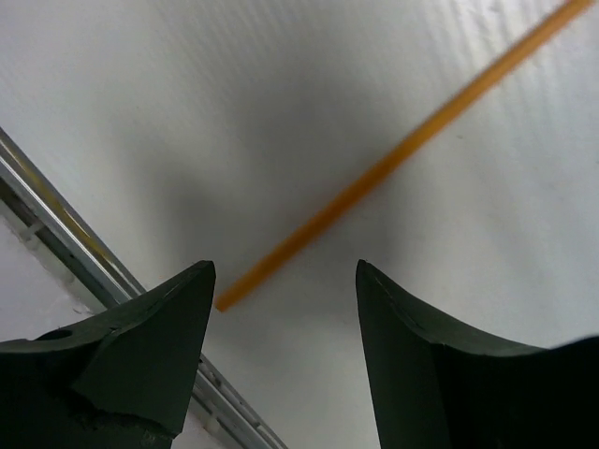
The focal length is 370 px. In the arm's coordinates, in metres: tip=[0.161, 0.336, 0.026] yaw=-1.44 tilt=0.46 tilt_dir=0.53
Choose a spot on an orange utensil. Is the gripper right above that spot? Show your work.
Orange utensil: pixel (393, 159)
Spot straight below the gripper: (290, 256)
Gap right in the picture ≈ 0.037 m
Gap up in the picture ≈ 0.047 m
Picture right, in the arm's axes = (cos(yaw), sin(yaw)) = (cos(-1.44), sin(-1.44)) = (0.130, -0.991)
Picture up, in the arm's axes = (-sin(yaw), cos(yaw)) = (0.991, 0.130)
Move = gap right × picture right + gap up × picture up = 0.037 × (0.130, -0.991) + 0.047 × (0.991, 0.130) = (0.051, -0.031) m
Target = tip + move = (0.161, 0.336) + (0.051, -0.031) = (0.212, 0.305) m
Length of the move = √(0.051² + (-0.031)²) = 0.060 m
Lined up (within 0.02 m)? 0.060 ≥ 0.02, so no
